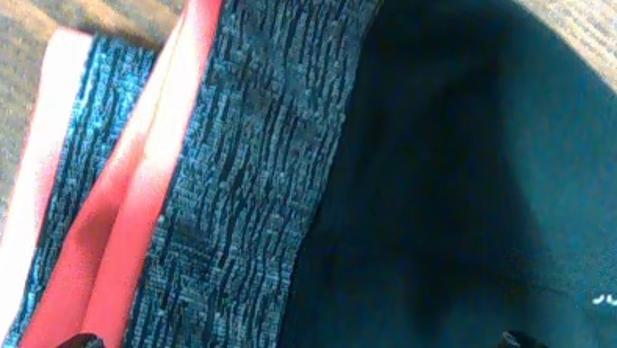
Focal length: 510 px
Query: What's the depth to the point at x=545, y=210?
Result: 16.7 centimeters
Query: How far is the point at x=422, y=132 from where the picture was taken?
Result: 15.4 centimeters
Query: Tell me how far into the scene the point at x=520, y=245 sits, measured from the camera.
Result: 16.4 centimeters
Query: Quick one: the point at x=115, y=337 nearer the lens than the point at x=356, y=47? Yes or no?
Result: yes
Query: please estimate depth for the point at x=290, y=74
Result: 13.8 centimeters
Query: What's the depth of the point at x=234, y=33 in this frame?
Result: 13.2 centimeters
